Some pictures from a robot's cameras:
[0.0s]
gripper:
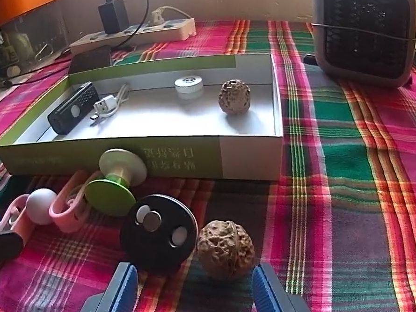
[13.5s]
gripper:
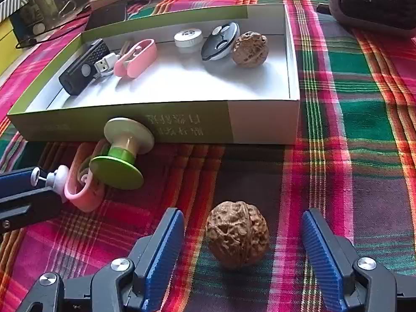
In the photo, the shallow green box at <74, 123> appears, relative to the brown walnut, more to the left.
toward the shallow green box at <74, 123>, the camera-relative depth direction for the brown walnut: farther
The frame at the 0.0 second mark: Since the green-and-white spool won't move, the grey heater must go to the left in the image to meet it.
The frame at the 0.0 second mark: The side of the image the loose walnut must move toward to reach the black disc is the left.
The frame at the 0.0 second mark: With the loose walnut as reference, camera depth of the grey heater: farther.
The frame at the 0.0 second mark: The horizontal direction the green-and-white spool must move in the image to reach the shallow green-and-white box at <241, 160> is right.
